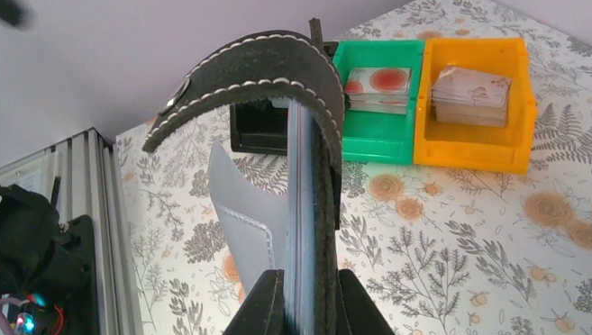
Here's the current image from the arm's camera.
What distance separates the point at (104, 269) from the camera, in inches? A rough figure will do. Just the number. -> 19
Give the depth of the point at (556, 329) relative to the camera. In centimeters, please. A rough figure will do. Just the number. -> 33
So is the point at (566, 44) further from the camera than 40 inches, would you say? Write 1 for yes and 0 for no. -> 0
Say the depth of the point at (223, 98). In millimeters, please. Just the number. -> 68
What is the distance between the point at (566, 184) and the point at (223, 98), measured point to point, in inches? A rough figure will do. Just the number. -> 18
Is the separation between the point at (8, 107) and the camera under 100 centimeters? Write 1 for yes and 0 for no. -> 1
